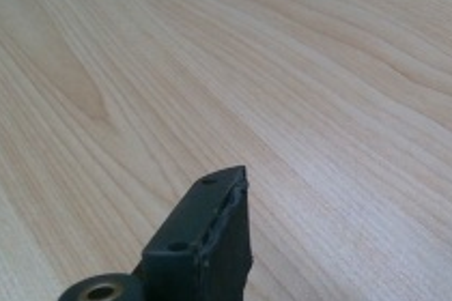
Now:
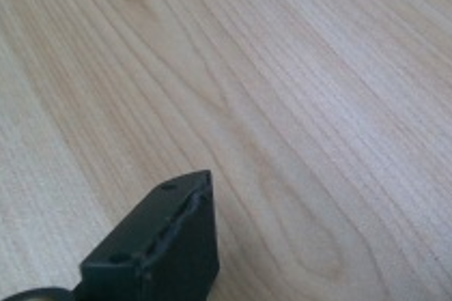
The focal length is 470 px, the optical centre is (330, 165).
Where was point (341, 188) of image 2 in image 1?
[276, 261]
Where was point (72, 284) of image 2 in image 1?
out of view
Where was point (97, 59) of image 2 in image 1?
[66, 169]
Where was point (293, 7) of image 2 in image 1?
[234, 114]
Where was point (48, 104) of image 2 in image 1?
[22, 211]
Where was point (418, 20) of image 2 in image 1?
[339, 116]
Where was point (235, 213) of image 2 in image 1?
hidden
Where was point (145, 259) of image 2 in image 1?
on the gripper
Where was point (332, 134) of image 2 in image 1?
[268, 216]
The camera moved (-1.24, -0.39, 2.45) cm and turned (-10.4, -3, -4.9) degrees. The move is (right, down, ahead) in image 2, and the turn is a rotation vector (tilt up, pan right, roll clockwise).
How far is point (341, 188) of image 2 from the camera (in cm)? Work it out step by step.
Match in image 1: (276, 261)
Lens distortion: small
With the camera's turn undone = (276, 261) rotated by (10.4, 3, 4.9) degrees = (297, 170)
Disparity in x = 297 - 341 = -44 px
Pixels from centre = 297 - 330 = -33 px
Depth = (focal length × move right - pixels from centre × move ahead) / disparity = (470 × (-1.24) - (-33) × 2.45) / (-44) = (-582.8 - (-80.85)) / (-44) = -501.95 / (-44) = 11.4 cm
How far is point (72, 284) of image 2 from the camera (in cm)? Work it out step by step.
Match in image 1: out of view, so can't triangulate
Depth ≈ 10.1 cm
